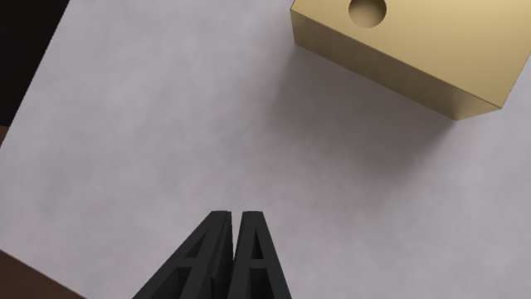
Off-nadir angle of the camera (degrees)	7
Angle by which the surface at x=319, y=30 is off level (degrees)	90
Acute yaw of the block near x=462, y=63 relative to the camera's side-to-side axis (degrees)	27
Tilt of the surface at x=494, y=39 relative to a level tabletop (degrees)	0
